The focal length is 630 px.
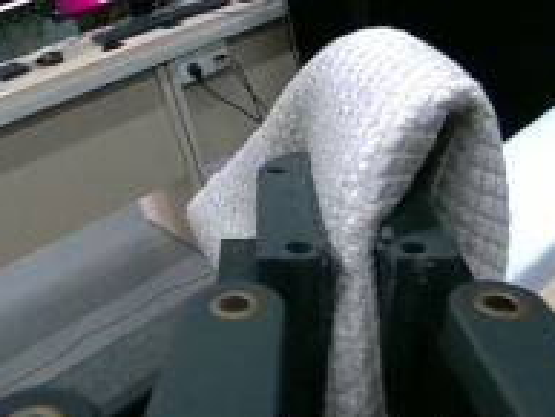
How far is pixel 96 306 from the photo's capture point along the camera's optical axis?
2.04m

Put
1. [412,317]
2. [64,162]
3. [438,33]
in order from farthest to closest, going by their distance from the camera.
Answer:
1. [64,162]
2. [438,33]
3. [412,317]

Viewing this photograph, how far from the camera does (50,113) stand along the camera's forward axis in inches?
63.63

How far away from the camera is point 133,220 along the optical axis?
255.3 cm

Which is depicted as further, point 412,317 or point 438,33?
point 438,33

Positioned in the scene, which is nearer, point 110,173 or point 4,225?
point 4,225

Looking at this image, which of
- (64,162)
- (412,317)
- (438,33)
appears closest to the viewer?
(412,317)

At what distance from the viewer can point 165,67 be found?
1758 millimetres

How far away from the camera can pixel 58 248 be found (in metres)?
2.50

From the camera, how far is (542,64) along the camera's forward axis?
1.39 metres

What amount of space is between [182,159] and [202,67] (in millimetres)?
287

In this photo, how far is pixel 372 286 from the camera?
0.09m

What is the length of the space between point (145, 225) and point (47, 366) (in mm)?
765

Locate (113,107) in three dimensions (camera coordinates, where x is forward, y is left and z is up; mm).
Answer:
(1716, 454, 280)

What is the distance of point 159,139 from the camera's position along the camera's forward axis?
183.3 cm

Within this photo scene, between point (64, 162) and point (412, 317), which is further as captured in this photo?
point (64, 162)

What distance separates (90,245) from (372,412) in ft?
8.11

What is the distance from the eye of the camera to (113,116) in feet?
5.66

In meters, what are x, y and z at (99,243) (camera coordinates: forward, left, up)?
(2.444, 0.692, -0.132)

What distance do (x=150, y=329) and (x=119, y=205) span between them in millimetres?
375

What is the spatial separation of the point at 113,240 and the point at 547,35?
1.72 m

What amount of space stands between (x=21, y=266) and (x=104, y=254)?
14.31 inches

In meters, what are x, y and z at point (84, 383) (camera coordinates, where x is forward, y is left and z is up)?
(1.720, 0.520, -0.471)
